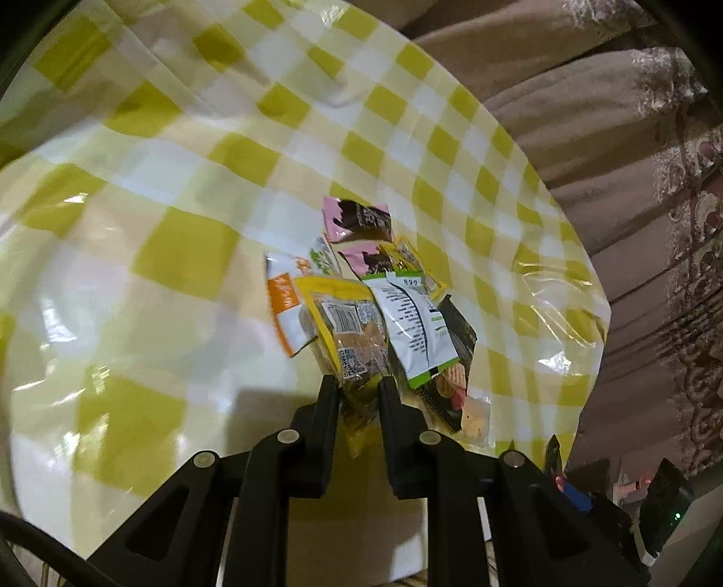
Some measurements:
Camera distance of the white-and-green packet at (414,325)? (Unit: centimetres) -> The depth is 16.4 centimetres.
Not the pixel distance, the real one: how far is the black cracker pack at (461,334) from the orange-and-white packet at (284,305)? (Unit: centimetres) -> Somewhere around 16.3 centimetres.
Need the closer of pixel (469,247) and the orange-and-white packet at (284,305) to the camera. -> I'd say the orange-and-white packet at (284,305).
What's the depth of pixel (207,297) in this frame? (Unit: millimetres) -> Its depth is about 141 millimetres.
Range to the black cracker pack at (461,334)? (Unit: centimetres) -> That's 24.0 centimetres.
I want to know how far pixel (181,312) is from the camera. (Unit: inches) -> 5.1 inches from the camera.
